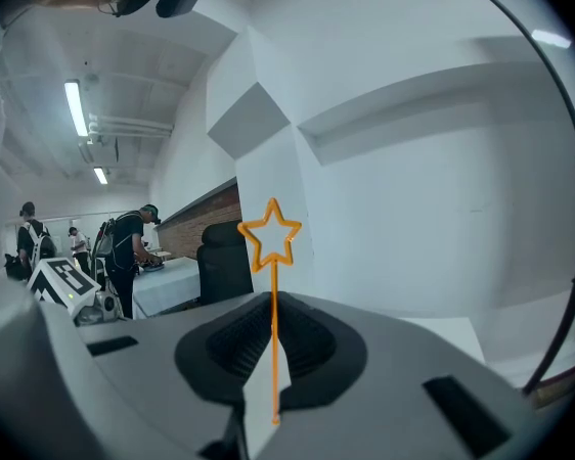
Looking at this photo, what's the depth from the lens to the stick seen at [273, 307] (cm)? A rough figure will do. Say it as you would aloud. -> Ten centimetres
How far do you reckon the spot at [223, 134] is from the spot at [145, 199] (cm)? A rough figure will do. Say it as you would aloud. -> Four hundred seventy-six centimetres
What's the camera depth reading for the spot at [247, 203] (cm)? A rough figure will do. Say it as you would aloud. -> Seventy-five centimetres
